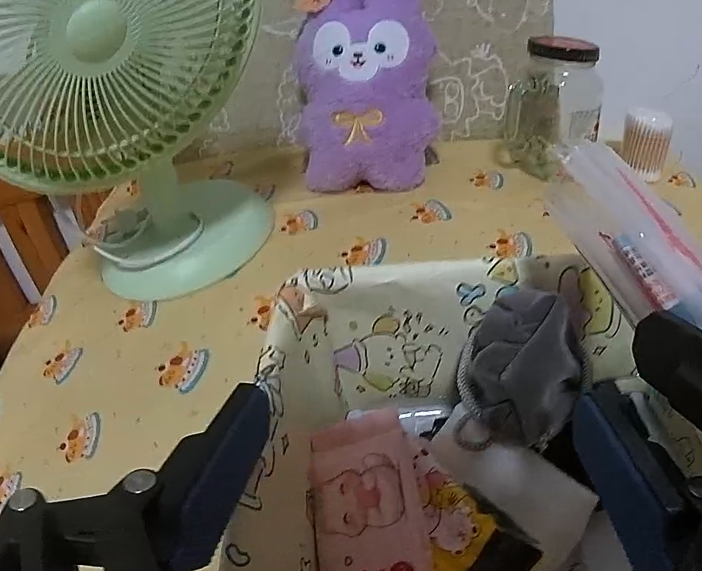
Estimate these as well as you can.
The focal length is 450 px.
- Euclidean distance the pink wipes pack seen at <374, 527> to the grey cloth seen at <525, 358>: 7.7 cm
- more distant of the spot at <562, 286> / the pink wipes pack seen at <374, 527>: the spot at <562, 286>
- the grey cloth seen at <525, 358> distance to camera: 14.5 cm
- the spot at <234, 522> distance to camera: 10.5 cm
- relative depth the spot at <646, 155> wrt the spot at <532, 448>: 23.1 cm
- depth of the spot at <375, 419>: 16.0 cm
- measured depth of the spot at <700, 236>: 32.1 cm
